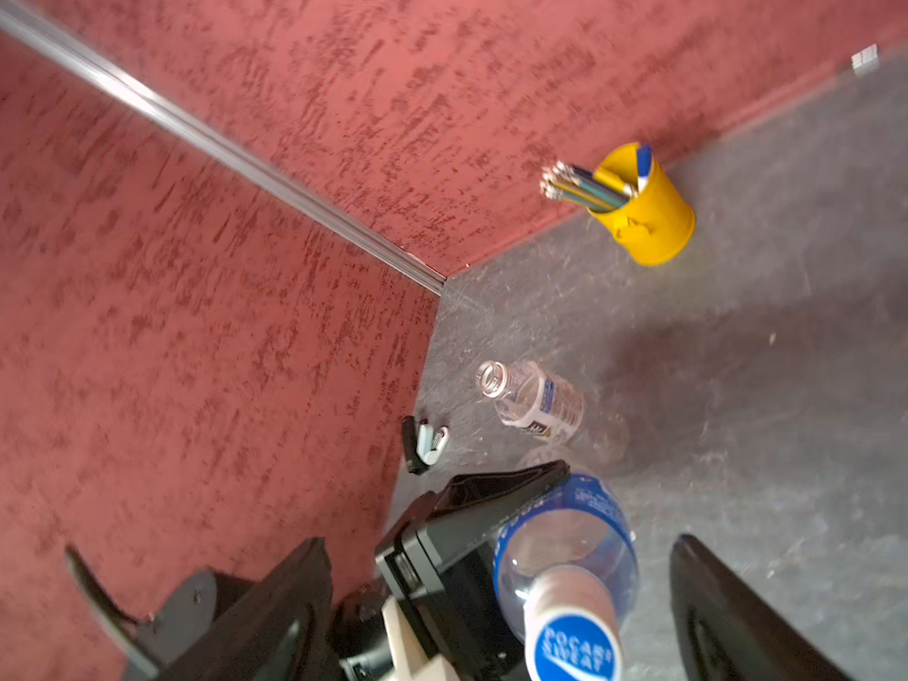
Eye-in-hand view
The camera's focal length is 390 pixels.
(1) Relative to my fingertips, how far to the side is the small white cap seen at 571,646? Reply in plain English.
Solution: To line the gripper up with the small white cap seen at 571,646, it needs to move 23 millimetres right.
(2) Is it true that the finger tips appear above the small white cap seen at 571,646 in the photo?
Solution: Yes.
